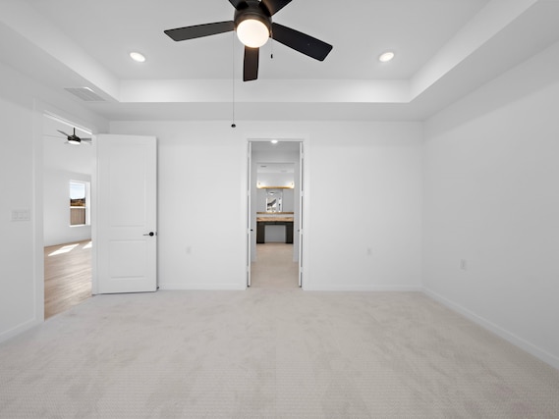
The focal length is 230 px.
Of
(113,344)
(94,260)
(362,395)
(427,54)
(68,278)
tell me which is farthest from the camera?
(68,278)

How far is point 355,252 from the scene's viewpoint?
3459mm

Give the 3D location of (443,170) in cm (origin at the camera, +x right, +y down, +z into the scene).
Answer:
(212, -51, 303)

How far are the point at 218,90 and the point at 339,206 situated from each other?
2244 mm

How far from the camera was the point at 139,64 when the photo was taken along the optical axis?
8.24 ft

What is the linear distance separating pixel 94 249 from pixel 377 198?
4.04 m

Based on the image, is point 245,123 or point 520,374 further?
point 245,123

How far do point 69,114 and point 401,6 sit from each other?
353 centimetres

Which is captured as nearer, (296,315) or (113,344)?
(113,344)

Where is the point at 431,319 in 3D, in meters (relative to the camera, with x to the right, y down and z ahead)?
(1.67, 1.21, 2.57)

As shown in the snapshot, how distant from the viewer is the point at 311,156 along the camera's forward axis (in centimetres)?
344

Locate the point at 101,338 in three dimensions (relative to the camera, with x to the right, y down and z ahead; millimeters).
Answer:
(-1649, 1194, 2127)

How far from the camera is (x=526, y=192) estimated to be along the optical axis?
207 cm

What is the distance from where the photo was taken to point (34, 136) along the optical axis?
2.29 meters

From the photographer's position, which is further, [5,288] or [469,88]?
[469,88]

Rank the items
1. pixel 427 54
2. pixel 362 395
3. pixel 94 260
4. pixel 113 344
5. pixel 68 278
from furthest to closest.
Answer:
pixel 68 278
pixel 94 260
pixel 427 54
pixel 113 344
pixel 362 395

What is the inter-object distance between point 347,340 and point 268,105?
274 cm

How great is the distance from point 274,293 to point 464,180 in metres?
2.74

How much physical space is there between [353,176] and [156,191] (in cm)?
287

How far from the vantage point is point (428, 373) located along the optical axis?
1730 millimetres

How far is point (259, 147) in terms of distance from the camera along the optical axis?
534 cm

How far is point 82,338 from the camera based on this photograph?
2126 millimetres

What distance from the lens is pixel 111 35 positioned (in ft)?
6.89
